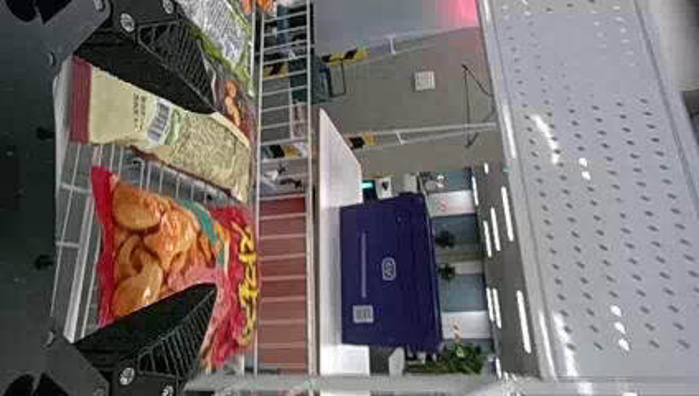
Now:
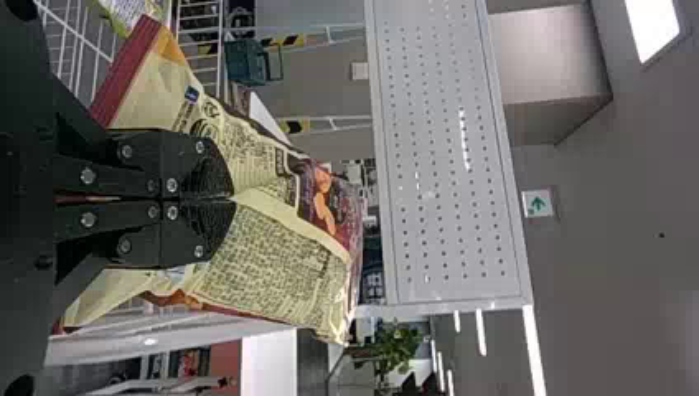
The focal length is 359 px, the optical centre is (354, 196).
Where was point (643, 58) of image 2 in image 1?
out of view
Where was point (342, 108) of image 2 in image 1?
[408, 120]
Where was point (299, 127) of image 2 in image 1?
[362, 142]
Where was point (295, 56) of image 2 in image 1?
[357, 70]
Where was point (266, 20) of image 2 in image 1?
[326, 37]
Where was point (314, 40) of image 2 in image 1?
[374, 53]
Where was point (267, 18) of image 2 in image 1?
[328, 35]
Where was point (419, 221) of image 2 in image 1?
[577, 267]
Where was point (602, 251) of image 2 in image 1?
out of view
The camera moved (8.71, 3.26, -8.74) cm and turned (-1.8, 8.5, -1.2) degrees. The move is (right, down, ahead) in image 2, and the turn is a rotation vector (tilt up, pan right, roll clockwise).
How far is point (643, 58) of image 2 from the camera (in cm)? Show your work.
Match in image 1: out of view, so can't triangulate
Depth ≈ 191.4 cm
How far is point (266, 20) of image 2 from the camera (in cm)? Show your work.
Match in image 1: (326, 37)
Lens distortion: small
Without the rotation = (326, 37) rotated by (1.8, -8.5, 1.2) degrees = (274, 18)
Disparity in x = 274 − 266 = 8 px, too small to triangulate
Depth ≈ 253.1 cm
